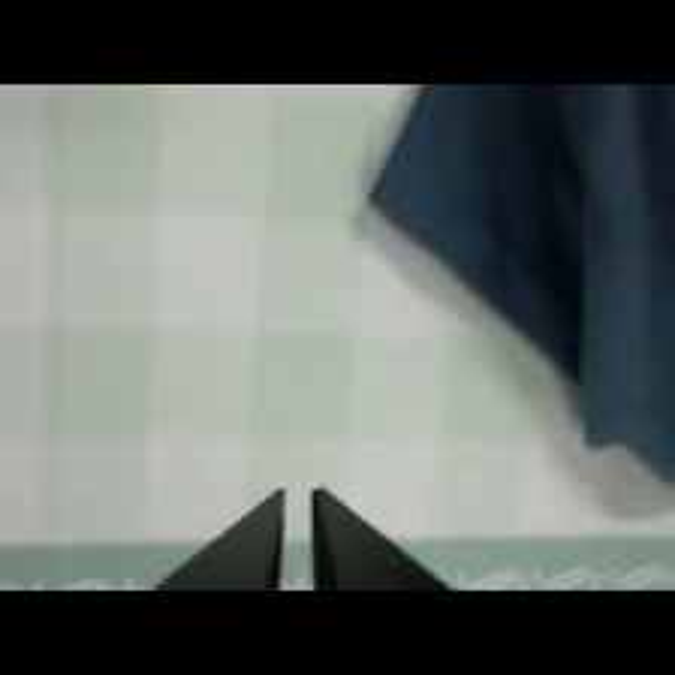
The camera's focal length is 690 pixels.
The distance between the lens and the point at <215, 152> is 26 cm.
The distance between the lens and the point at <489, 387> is 30 cm.
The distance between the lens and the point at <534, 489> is 31 cm.
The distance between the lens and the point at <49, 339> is 27 cm.
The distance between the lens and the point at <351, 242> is 28 cm.
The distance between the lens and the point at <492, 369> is 30 cm.
